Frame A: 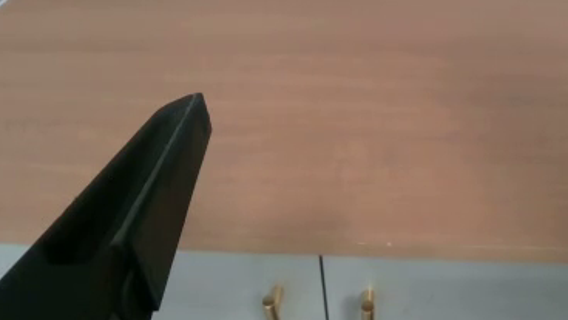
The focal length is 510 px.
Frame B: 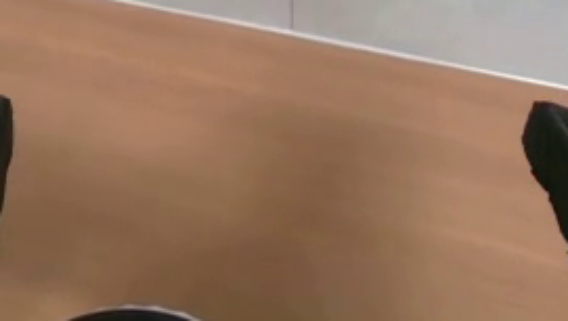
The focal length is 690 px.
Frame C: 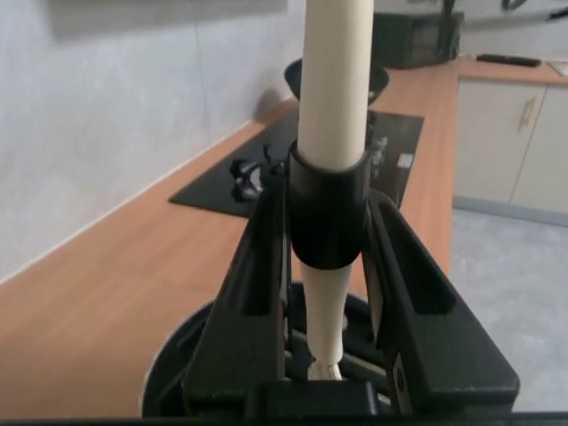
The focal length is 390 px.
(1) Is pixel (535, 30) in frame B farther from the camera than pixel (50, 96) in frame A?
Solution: Yes.
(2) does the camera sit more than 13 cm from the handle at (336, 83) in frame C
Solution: No.
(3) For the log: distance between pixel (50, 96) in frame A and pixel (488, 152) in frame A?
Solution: 40.7 cm.
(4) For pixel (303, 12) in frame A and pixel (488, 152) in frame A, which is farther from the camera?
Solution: Pixel (303, 12) in frame A.
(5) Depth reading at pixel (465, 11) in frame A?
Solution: 58.2 cm.
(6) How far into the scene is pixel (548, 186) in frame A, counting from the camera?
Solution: 36.8 cm.
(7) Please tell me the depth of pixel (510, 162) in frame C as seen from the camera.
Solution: 171.8 cm.
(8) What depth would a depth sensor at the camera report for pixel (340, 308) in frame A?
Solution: 44.0 cm.
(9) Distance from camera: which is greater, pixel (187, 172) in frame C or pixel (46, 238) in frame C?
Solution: Pixel (187, 172) in frame C.
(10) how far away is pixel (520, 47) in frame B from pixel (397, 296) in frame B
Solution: 27.2 cm.
